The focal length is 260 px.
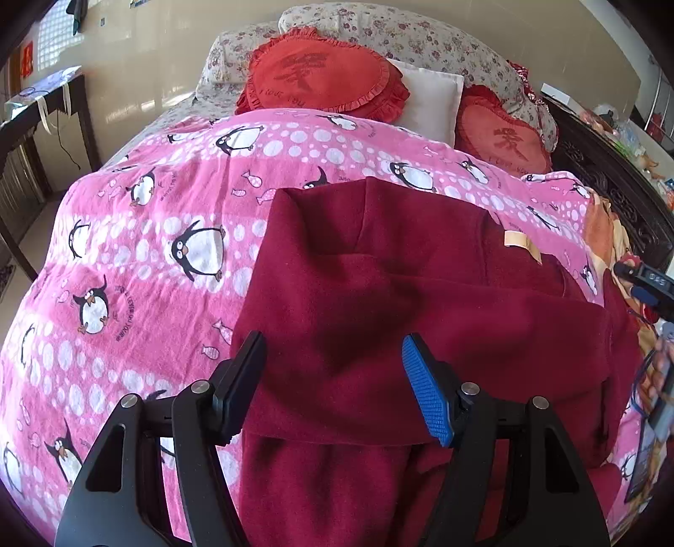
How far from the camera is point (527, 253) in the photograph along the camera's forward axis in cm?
19.3

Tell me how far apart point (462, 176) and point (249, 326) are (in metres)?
0.295

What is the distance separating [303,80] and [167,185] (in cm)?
46.0

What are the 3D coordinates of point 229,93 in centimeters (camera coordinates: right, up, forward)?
(-32.3, 56.7, 61.6)

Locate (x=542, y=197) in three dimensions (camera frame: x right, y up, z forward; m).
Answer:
(0.346, 0.129, 0.312)

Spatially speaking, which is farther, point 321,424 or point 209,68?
point 209,68

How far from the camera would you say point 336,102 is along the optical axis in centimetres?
47.7

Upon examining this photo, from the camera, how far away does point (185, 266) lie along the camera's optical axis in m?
0.189

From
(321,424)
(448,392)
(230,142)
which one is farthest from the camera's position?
(230,142)

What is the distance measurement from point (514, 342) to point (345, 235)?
0.492 ft

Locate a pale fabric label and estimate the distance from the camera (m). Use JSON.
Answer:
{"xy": [520, 242], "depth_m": 0.197}

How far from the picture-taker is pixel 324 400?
0.427ft

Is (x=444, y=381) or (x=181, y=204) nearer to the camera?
(x=444, y=381)

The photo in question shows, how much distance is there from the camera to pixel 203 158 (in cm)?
22.6

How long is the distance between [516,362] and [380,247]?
5.30 inches

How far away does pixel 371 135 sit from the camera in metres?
0.279

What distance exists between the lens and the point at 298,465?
0.389 feet

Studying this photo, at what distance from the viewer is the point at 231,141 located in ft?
0.772
